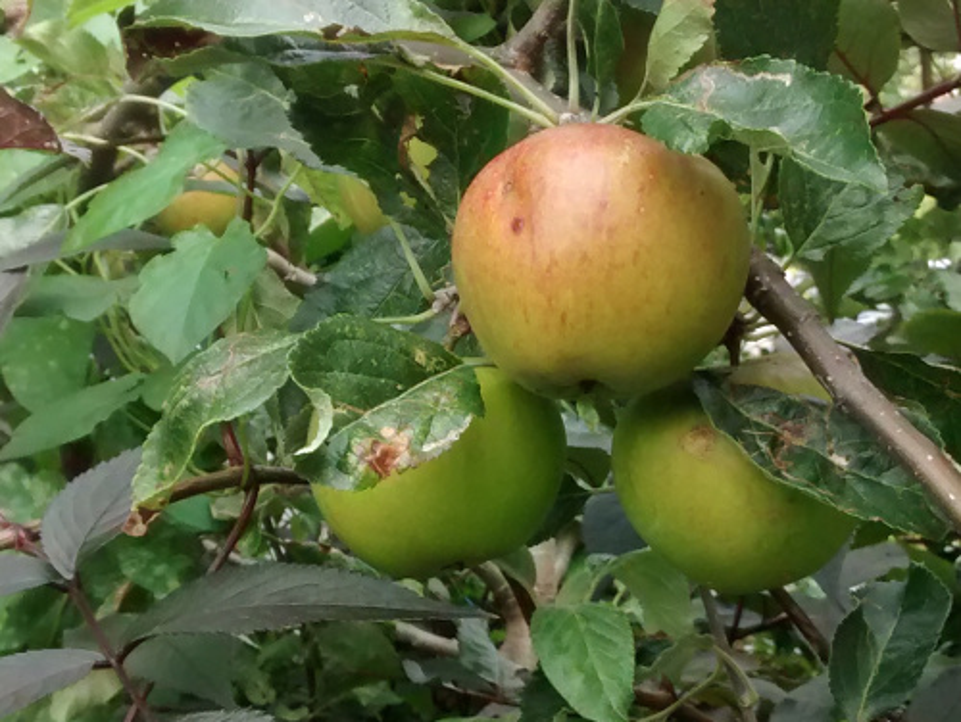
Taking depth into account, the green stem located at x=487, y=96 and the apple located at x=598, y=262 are six centimetres apart.
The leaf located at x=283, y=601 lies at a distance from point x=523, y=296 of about twelve centimetres.
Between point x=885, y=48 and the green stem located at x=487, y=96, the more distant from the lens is point x=885, y=48.
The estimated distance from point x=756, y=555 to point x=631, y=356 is eight centimetres.
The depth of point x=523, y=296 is thirty-six centimetres.
